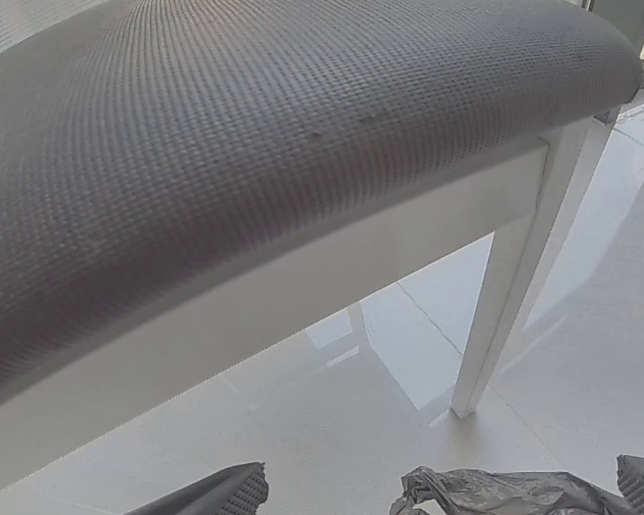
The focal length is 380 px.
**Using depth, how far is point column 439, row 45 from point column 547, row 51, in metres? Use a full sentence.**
The direct distance between point column 439, row 45 and point column 547, row 51 works out to 0.036 metres.

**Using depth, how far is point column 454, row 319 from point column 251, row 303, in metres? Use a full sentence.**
The direct distance between point column 454, row 319 and point column 251, row 303 works out to 0.458 metres.

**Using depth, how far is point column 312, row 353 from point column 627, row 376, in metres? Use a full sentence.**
The direct distance between point column 312, row 353 and point column 627, row 376 works out to 0.463 metres.

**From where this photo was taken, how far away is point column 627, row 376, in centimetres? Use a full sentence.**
Measured from the camera, point column 627, row 376 is 40.6 centimetres away.

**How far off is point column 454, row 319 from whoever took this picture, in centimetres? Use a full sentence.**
Measured from the camera, point column 454, row 319 is 52.8 centimetres away.

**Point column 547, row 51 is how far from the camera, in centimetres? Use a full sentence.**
Point column 547, row 51 has a depth from the camera of 9.3 centimetres.

